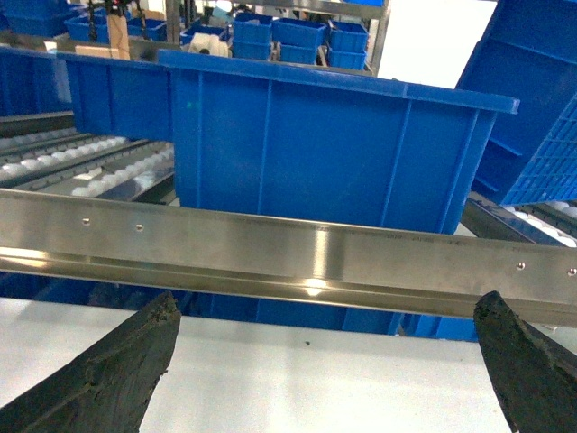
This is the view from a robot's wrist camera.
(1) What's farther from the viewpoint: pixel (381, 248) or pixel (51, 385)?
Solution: pixel (381, 248)
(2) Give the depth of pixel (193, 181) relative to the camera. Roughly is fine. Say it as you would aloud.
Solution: thirty-eight centimetres
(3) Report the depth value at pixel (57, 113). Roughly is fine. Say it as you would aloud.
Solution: ninety-five centimetres
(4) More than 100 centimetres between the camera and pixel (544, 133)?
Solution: no
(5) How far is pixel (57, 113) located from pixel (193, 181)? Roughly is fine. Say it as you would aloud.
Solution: eighty centimetres
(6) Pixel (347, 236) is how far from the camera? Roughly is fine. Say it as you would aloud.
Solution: thirty-eight centimetres
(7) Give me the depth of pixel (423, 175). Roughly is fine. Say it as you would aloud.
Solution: thirty-eight centimetres
